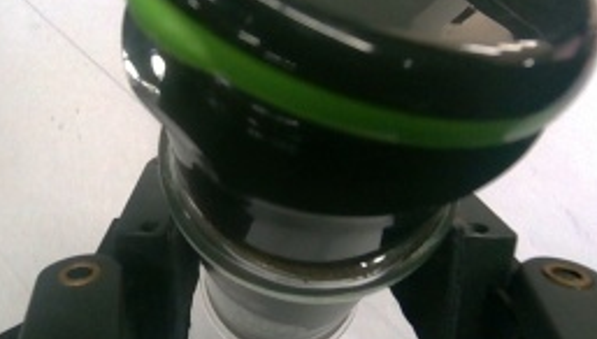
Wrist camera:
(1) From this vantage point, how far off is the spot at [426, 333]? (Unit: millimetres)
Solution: 87 mm
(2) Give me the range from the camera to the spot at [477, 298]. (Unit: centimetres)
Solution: 7.8 cm
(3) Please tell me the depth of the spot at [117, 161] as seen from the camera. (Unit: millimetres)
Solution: 227 mm
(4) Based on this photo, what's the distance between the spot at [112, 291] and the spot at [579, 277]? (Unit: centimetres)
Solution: 6.3 cm
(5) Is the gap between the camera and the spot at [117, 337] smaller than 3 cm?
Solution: nope
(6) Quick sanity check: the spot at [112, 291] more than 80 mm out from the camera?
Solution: nope
